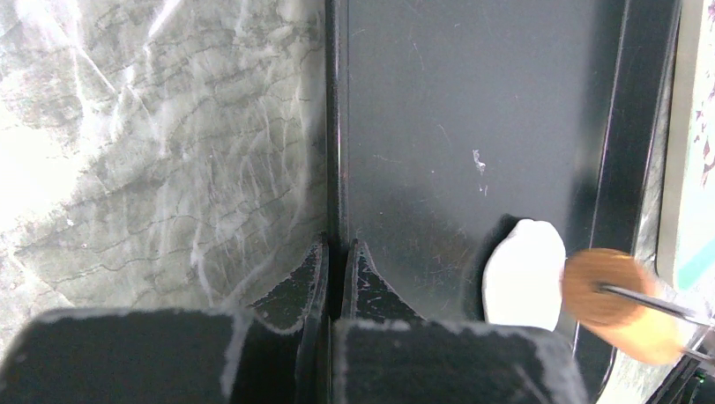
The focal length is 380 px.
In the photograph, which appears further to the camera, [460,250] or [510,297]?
[510,297]

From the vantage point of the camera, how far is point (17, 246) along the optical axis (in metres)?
0.10

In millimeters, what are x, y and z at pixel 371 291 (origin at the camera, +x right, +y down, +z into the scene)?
(3, 21, 90)

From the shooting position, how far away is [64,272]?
0.362ft

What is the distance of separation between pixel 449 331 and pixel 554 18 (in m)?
0.23

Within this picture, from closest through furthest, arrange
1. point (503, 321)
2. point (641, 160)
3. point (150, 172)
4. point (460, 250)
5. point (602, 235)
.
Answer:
point (150, 172) < point (460, 250) < point (503, 321) < point (641, 160) < point (602, 235)

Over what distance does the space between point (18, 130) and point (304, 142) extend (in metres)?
0.08

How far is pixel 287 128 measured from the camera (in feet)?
0.45

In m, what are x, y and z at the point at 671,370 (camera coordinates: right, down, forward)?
(0.382, 0.205, 0.455)

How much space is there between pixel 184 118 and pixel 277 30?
0.142ft

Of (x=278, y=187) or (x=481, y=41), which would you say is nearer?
(x=278, y=187)

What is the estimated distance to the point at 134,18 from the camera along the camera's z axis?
107mm

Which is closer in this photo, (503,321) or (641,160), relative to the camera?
(503,321)

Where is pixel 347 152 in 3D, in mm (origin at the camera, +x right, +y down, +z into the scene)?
(-4, -20, 151)

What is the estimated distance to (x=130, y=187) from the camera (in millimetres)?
115

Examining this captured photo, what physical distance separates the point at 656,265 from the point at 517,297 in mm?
226

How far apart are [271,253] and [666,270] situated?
0.38 m

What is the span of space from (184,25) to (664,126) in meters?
0.36

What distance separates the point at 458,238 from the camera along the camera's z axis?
19.9 cm

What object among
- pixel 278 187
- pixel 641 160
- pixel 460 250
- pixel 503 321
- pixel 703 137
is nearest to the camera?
pixel 278 187

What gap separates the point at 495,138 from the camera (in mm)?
200

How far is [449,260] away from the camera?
19.8cm

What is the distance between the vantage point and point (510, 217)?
22.0 cm
